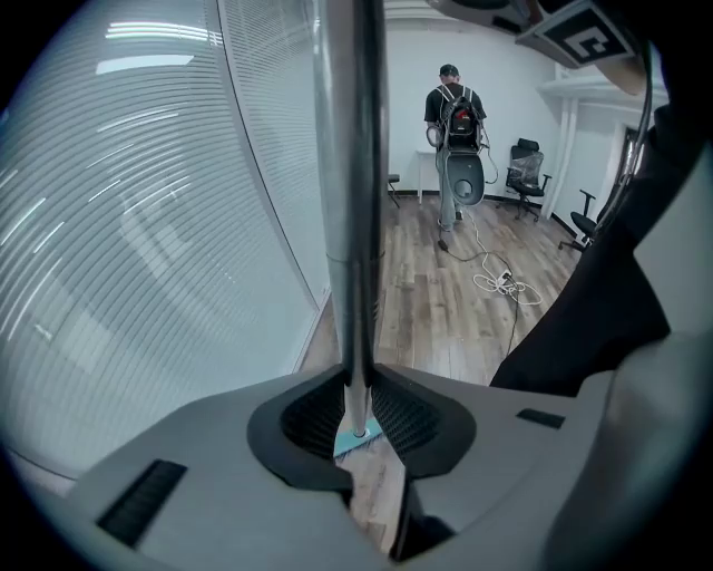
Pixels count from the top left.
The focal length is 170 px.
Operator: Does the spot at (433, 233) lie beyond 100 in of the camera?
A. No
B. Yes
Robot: A
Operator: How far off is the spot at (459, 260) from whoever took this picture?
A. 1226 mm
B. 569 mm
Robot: A
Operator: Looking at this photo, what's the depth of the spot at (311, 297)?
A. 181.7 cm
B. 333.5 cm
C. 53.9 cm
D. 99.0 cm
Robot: D
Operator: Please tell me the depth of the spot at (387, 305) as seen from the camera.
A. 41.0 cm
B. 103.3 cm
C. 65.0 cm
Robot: B
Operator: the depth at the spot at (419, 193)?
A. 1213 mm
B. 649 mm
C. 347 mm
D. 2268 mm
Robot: D
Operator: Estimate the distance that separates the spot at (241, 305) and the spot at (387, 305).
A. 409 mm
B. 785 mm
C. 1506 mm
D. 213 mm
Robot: B
